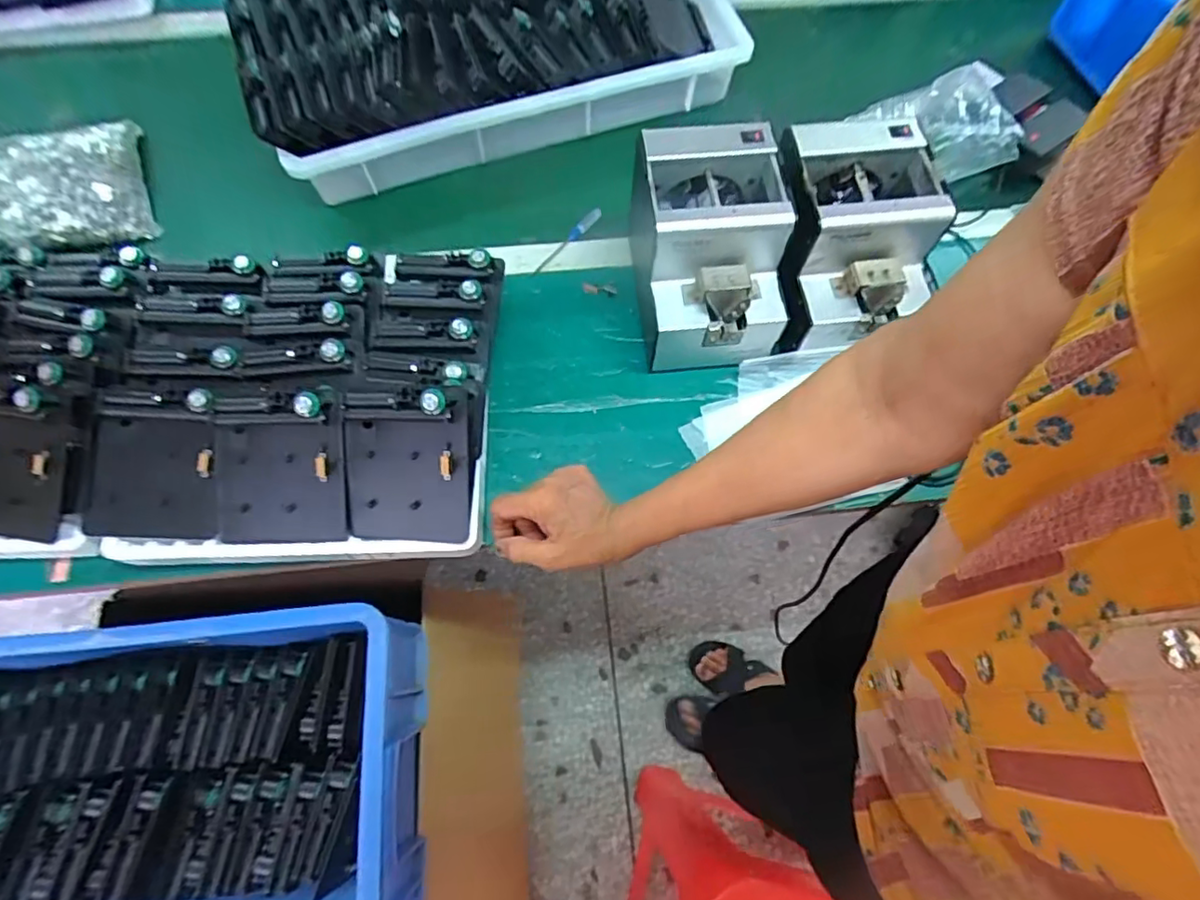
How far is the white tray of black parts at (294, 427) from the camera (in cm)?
54.2
